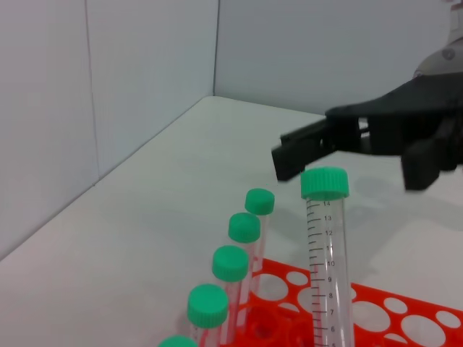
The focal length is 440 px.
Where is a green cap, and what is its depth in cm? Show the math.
Position in the image: (207, 300)
Opposite edges: (207, 284), (207, 328)
Apparent size = 328 - 284 = 44 px
Real size ~ 2.2 cm
Depth = focal length * real size / apparent size = 440 * 2.2 / 44 = 22.0 cm
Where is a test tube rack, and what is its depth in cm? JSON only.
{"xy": [273, 325], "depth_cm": 30.4}
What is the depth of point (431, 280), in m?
0.43
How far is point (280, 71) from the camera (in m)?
0.78
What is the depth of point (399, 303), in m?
0.33
